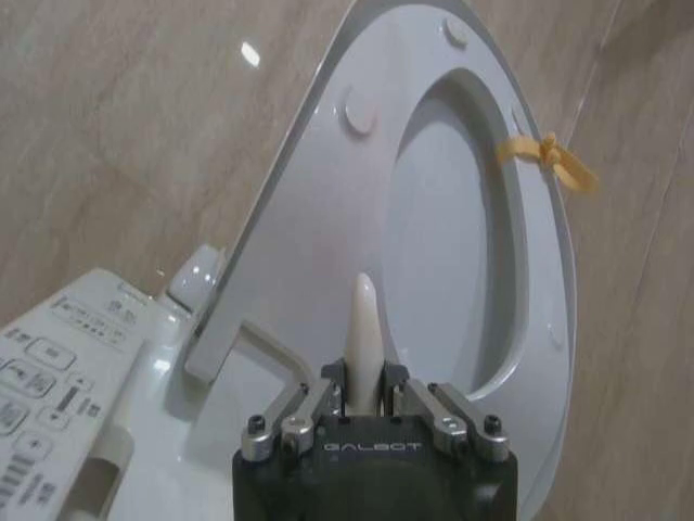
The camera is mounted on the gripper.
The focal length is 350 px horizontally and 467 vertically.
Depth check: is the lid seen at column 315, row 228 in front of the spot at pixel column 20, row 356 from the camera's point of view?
no
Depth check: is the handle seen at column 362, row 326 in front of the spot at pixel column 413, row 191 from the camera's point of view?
yes
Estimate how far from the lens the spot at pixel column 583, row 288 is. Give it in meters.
about 0.746 meters
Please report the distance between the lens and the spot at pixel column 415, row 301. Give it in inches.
about 15.2 inches
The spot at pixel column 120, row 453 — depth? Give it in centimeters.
about 24.7 centimeters
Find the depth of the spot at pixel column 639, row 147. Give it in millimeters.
about 784 millimeters
